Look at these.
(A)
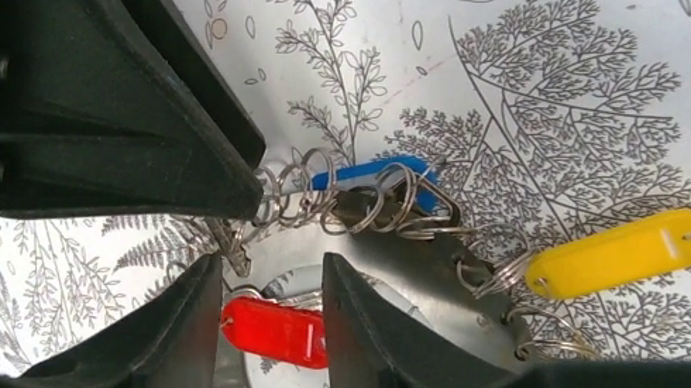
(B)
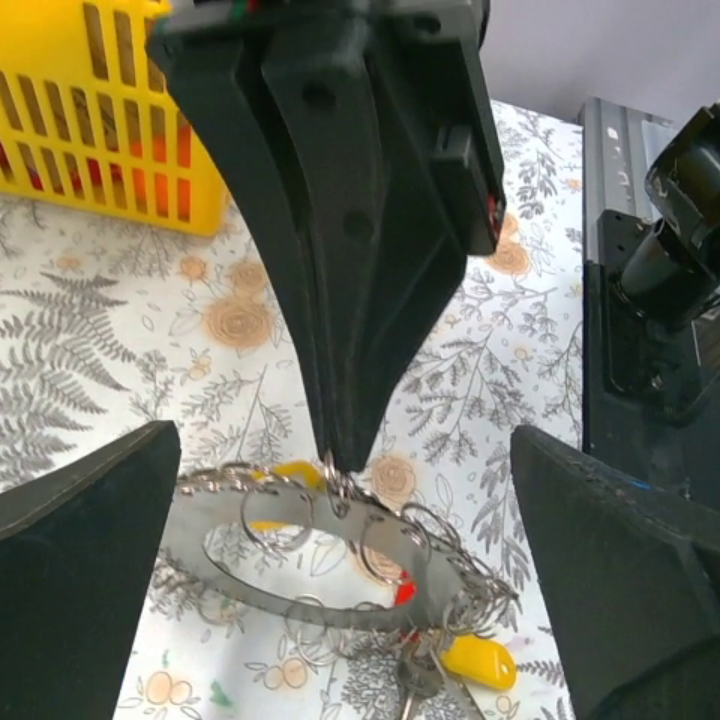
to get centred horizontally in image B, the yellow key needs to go left.
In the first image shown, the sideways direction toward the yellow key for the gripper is right.
